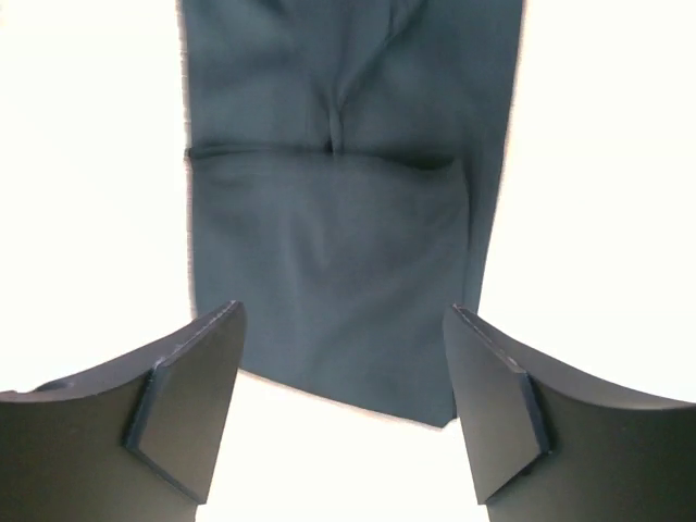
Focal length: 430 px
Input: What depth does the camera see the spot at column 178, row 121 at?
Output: 30.8 centimetres
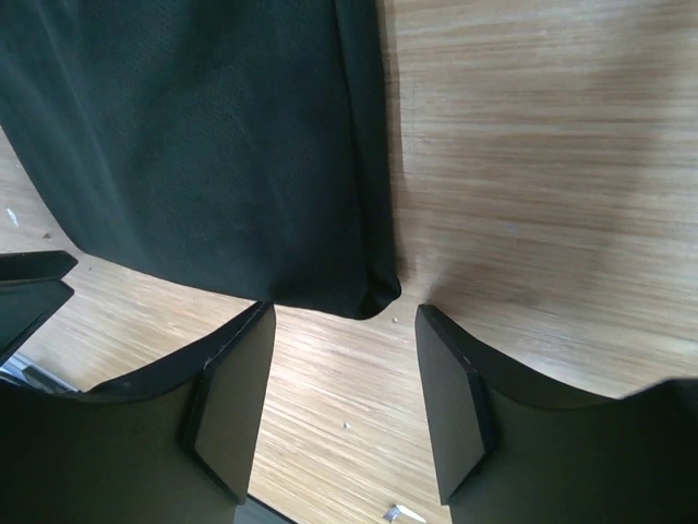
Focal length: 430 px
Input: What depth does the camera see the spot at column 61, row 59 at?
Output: 15.1 centimetres
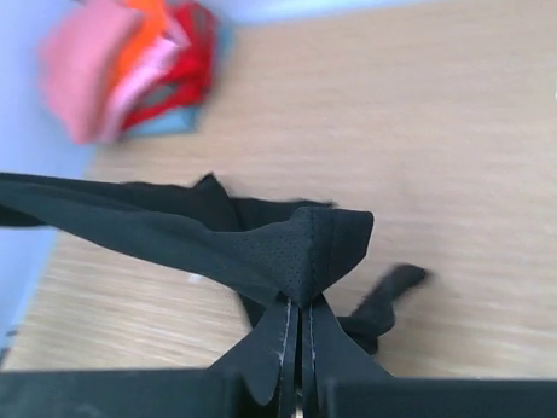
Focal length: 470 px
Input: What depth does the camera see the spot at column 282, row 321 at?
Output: 10.7 centimetres
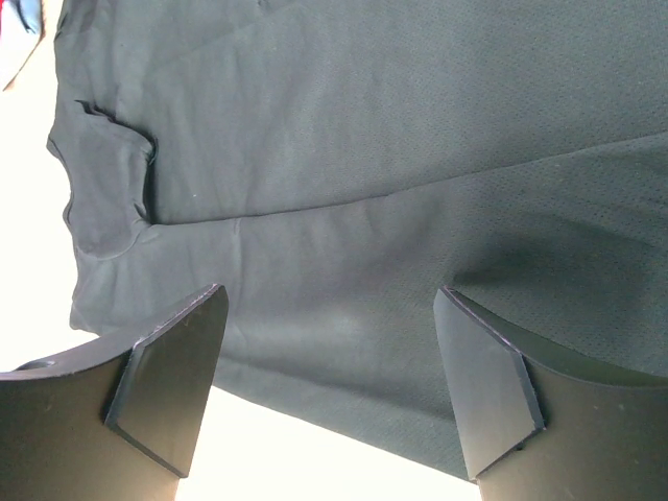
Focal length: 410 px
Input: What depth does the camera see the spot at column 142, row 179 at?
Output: 33.8 centimetres
